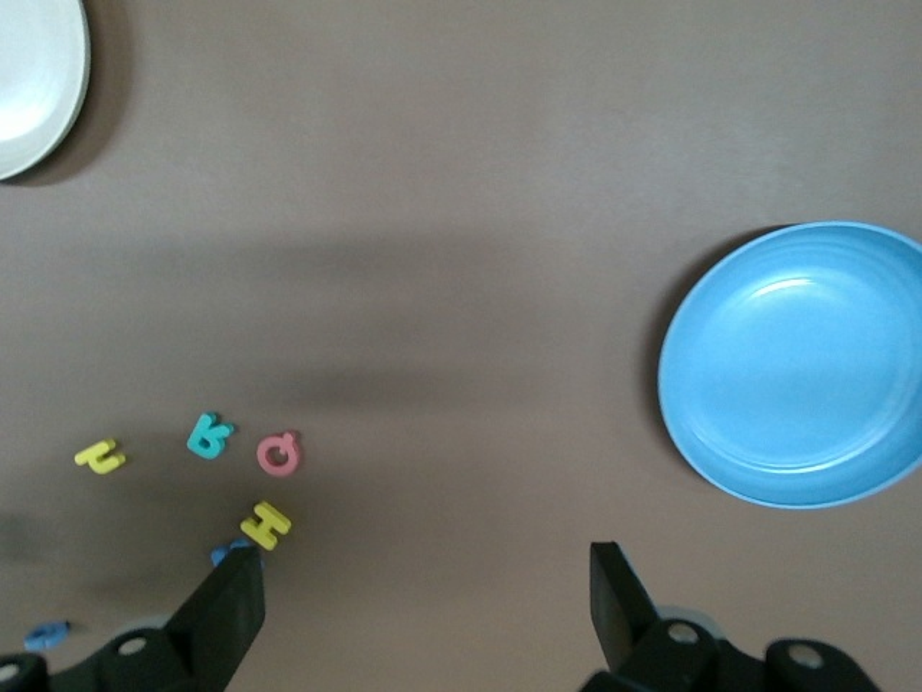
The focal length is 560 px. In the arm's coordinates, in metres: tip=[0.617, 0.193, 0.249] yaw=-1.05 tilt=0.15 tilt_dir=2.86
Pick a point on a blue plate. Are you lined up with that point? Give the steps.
Blue plate: at (793, 356)
Where the gripper would land: (483, 354)
Offset right in the image ~ 0.216 m
Offset up in the image ~ 0.002 m
Image right, in the arm's axes = (cos(yaw), sin(yaw)) = (cos(-1.05), sin(-1.05)) = (0.498, -0.867)
Image up, in the arm's axes = (-sin(yaw), cos(yaw)) = (0.867, 0.498)
Move = offset right * image right + offset up * image up = 0.216 * (0.498, -0.867) + 0.002 * (0.867, 0.498) = (0.109, -0.186) m
New position = tip + move = (0.617, 0.193) + (0.109, -0.186) = (0.726, 0.007) m
Distance to move = sqrt(0.109**2 + (-0.186)**2) = 0.216 m
Lined up (within 0.02 m)? 0.216 >= 0.02, so no
